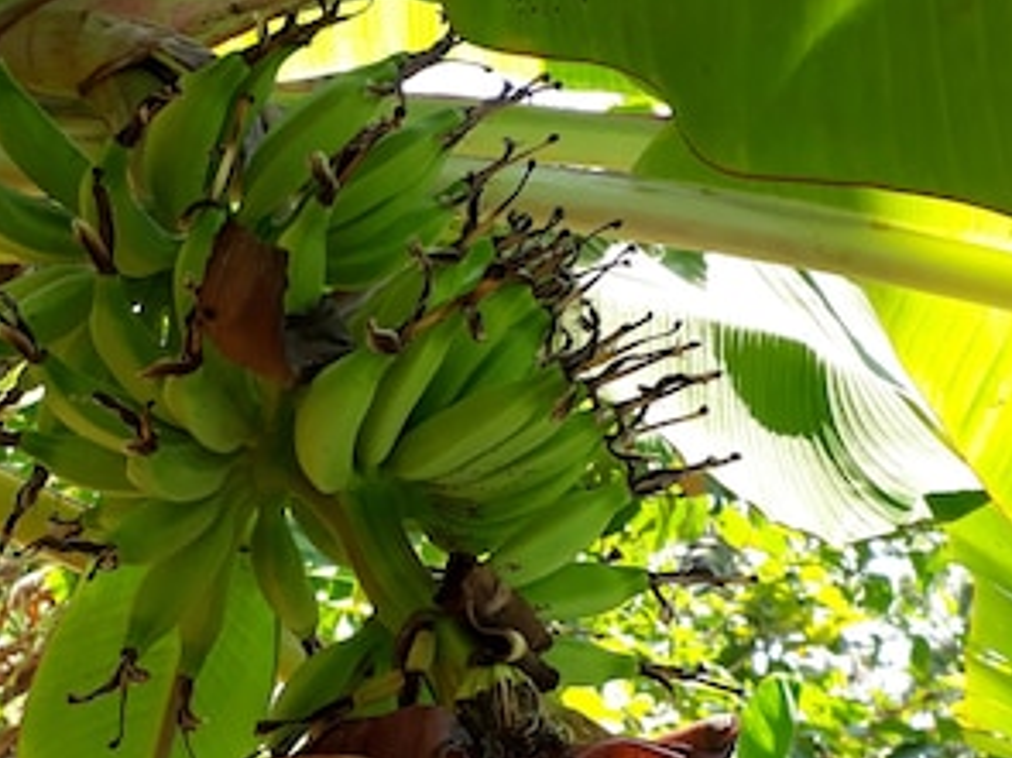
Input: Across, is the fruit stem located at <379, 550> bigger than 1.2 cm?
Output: Yep
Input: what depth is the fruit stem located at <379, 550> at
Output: 135.2 cm
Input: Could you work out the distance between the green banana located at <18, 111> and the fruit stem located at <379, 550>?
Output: 26.3 cm
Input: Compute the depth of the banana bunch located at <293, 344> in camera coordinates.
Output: 132.8 cm
